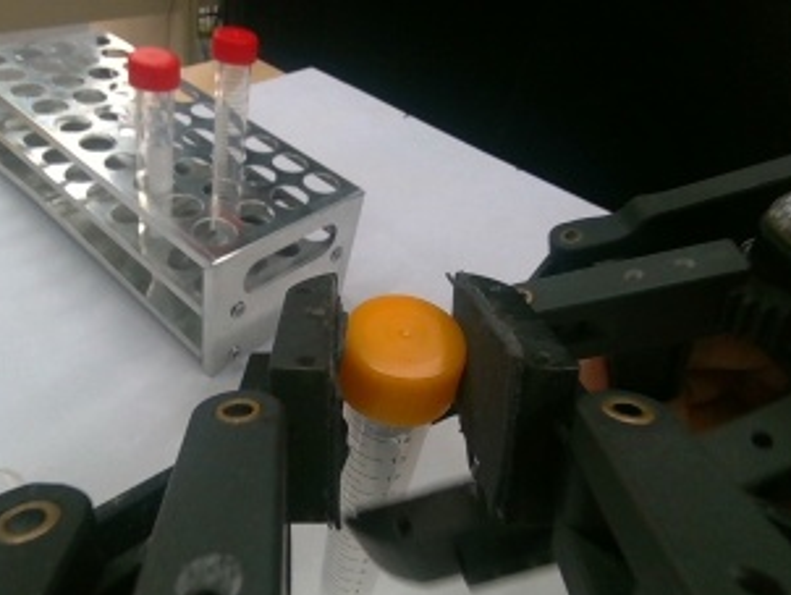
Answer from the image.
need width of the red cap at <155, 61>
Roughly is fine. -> The red cap at <155, 61>: about 2 centimeters.
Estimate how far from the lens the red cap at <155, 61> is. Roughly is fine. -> Looks like 23 centimeters.
